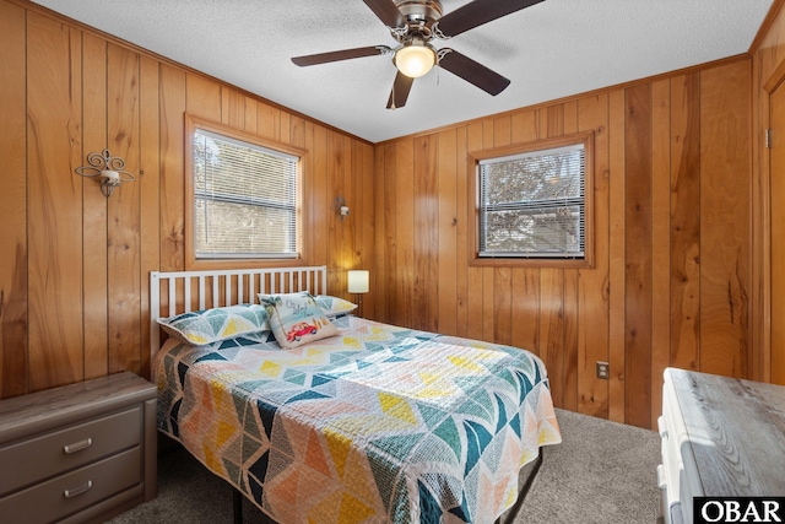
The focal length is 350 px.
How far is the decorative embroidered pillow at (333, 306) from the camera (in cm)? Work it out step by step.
Edge pixels: (313, 297), (357, 308)
Actual size ≈ 38.9 cm
Apparent size = √((357 − 313)² + (308 − 297)²) = 45 px
Depth = focal length × actual size ÷ apparent size = 350 × 38.9 ÷ 45 = 302.6 cm
